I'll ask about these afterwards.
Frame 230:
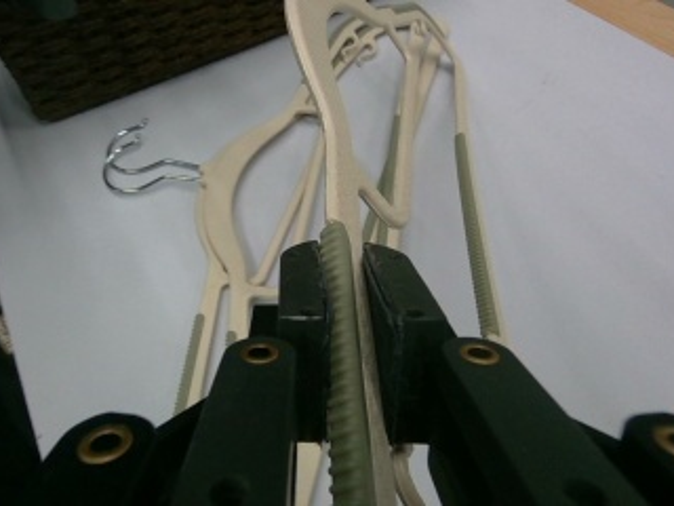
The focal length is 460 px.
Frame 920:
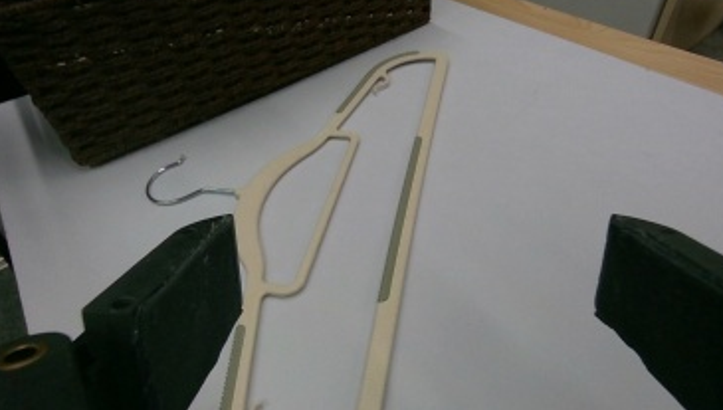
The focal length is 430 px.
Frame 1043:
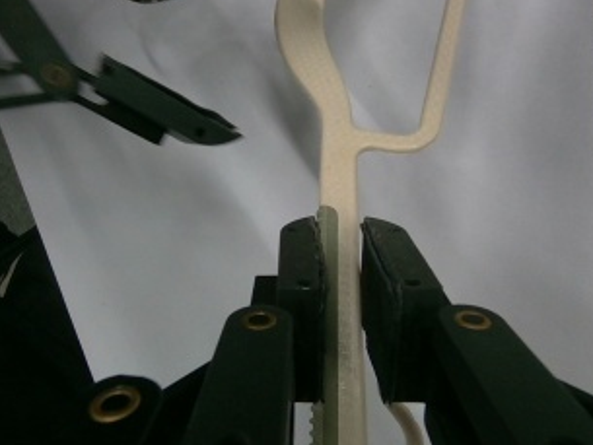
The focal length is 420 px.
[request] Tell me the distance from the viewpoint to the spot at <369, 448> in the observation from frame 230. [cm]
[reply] roughly 7.6 centimeters
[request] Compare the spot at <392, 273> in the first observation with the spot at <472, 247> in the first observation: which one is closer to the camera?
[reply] the spot at <392, 273> in the first observation
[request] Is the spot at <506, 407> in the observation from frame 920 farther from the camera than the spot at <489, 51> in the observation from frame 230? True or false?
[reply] false
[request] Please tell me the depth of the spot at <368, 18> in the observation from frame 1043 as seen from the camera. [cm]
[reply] roughly 19.6 centimeters
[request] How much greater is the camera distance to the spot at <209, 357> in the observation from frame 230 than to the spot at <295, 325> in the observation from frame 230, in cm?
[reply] roughly 16.0 centimeters
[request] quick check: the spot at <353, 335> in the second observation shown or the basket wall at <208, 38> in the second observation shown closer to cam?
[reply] the spot at <353, 335> in the second observation shown
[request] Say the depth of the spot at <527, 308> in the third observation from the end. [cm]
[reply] roughly 25.4 centimeters
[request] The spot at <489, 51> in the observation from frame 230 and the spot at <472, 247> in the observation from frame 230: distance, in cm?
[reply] roughly 19.4 centimeters
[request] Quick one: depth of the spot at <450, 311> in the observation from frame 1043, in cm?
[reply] roughly 6.8 centimeters
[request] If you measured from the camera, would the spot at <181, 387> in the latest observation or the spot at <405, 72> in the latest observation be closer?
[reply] the spot at <181, 387> in the latest observation
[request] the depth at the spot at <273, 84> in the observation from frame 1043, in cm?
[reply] roughly 19.3 centimeters
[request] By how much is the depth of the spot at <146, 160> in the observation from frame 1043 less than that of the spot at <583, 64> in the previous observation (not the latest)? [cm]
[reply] 19.4 centimeters
